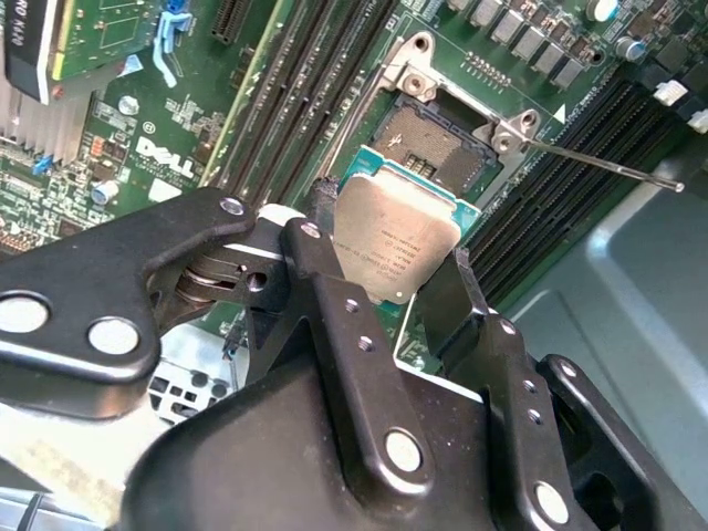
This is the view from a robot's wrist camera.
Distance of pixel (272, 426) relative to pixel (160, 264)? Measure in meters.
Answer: Roughly 0.036 meters.
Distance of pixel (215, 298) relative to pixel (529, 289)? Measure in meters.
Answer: Roughly 0.183 meters.
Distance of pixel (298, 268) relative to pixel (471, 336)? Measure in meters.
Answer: Roughly 0.055 meters.
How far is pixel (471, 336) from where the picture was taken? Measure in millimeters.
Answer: Roughly 121 millimeters.
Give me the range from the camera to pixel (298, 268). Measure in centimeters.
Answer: Roughly 9.6 centimeters.
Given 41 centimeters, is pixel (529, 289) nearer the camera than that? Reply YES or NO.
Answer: YES.
